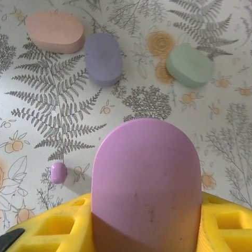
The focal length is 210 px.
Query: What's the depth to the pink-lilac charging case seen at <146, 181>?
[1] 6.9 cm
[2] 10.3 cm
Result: [1] 6.9 cm
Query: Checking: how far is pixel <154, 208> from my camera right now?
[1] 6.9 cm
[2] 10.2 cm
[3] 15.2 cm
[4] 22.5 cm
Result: [1] 6.9 cm
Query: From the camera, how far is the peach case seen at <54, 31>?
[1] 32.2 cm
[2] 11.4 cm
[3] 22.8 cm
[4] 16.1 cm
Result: [3] 22.8 cm
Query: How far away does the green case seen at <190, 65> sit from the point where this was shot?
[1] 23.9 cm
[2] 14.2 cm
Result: [1] 23.9 cm
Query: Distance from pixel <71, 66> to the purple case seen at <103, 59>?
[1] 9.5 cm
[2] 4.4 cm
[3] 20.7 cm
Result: [2] 4.4 cm
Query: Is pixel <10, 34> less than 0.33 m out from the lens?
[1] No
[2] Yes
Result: [2] Yes
